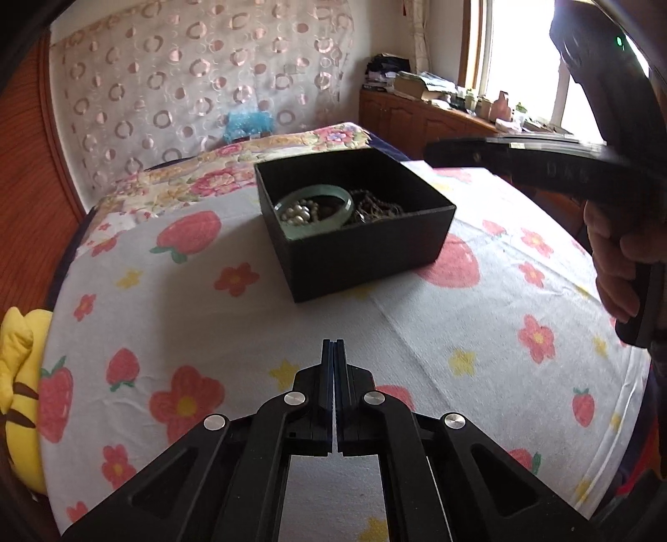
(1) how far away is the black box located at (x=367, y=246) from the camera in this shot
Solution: About 16.0 cm.
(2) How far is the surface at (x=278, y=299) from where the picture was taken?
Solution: It's 18.0 cm away.
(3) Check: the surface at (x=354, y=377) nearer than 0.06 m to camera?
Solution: no
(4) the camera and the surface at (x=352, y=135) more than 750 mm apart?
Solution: yes
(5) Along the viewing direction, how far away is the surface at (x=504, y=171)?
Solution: Somewhere near 8.7 cm.
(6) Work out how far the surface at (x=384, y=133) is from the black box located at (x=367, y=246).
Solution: Approximately 202.0 cm.
